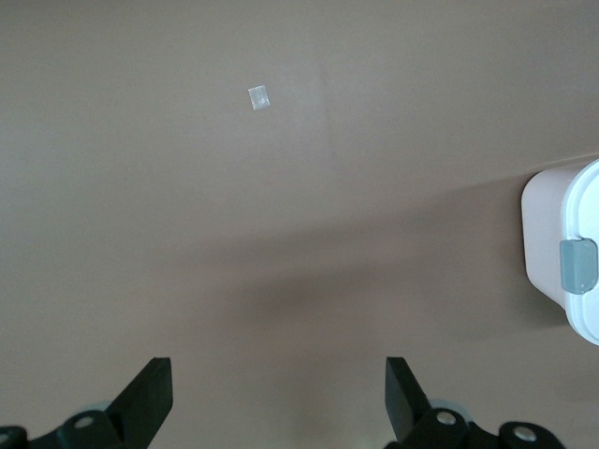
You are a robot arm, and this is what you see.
Of the box at (548, 234) and the point at (430, 269), which sits deeper in the scene?
Answer:
The point at (430, 269)
what depth is the point at (567, 117) at
Answer:
About 52.4 cm
So how far away from us is the point at (261, 79) in this picture?
Answer:
About 51.1 cm
Find the depth of the point at (367, 281).
Answer:
About 57.9 cm
Report the depth value at the point at (428, 312).
Answer:
About 59.0 cm
Depth reading at the point at (405, 305)?
Answer:
About 58.8 cm
Looking at this photo, what's the depth of the point at (310, 331)?
Answer:
About 59.9 cm
